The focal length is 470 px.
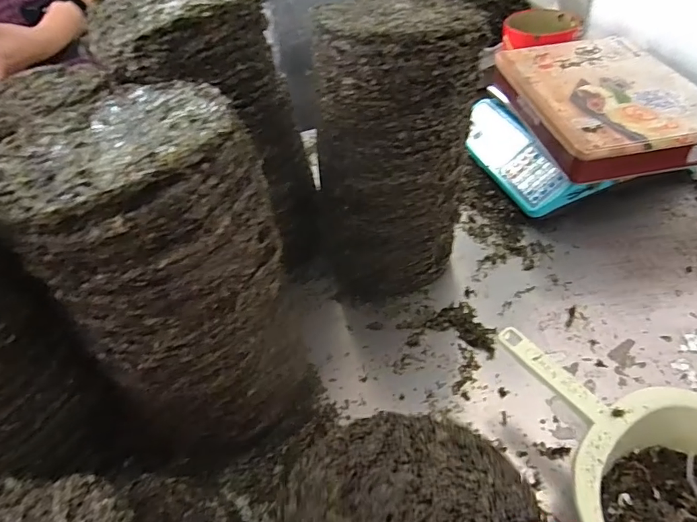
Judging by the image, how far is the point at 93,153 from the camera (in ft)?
1.262

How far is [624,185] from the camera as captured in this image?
831 mm

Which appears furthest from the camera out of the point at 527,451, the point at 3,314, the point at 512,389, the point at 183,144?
the point at 512,389

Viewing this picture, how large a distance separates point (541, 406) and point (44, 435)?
532mm

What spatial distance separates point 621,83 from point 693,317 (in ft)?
1.417

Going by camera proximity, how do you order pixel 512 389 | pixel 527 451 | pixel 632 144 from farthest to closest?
1. pixel 632 144
2. pixel 512 389
3. pixel 527 451

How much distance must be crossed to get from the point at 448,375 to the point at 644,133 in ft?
1.559

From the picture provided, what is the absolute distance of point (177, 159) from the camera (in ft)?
1.120

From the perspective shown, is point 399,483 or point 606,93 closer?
point 399,483

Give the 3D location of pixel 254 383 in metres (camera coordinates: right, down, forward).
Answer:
(-0.096, 0.127, 0.510)

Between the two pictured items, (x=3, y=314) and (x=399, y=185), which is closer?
(x=3, y=314)

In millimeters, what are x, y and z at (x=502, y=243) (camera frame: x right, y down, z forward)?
(262, -30, 779)

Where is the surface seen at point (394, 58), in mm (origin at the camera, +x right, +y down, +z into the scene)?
(47, -207, 467)

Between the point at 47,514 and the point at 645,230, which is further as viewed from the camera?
the point at 645,230

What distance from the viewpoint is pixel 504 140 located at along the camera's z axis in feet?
2.984

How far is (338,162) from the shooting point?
1.885 ft

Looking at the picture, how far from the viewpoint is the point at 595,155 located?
2.173ft

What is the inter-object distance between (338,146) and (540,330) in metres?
0.376

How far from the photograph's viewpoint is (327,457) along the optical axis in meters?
0.393

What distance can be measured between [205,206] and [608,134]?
0.610 metres

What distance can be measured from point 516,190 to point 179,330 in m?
0.631

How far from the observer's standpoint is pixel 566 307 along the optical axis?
2.196 ft

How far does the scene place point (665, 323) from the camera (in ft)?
2.078
